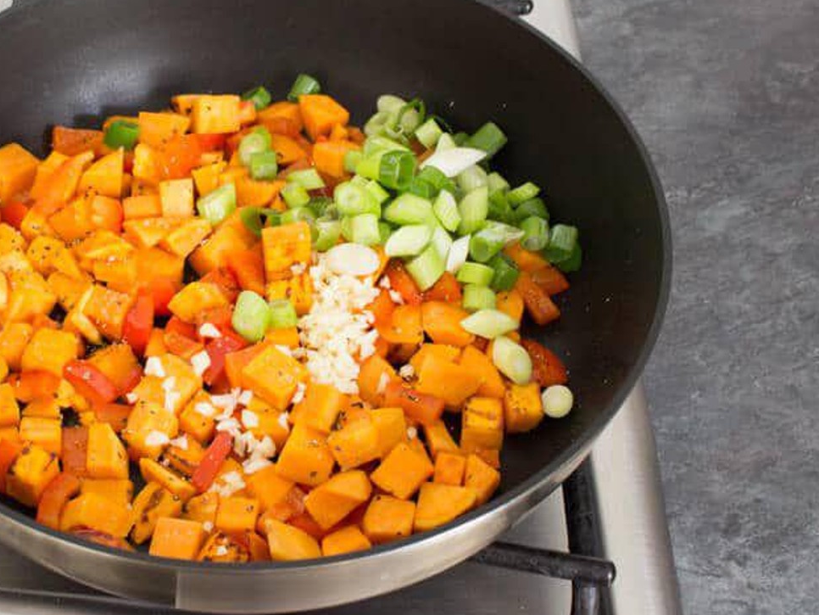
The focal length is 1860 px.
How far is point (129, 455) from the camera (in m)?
0.644
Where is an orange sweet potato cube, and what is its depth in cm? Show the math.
Pixel: (97, 516)
Edges: (61, 512), (130, 519)
Span in pixels = √((130 − 61)² + (519 − 512)²) = 69 px
True span ≈ 2.3 cm
Depth = focal length × true span ÷ span in pixels = 1860 × 2.3 ÷ 69 = 62.0 cm
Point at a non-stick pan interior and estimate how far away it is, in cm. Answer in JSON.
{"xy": [244, 51], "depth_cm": 73.9}
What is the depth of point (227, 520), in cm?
61.4
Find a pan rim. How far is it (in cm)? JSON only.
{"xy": [330, 561], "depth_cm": 53.3}
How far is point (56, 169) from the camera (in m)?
0.708
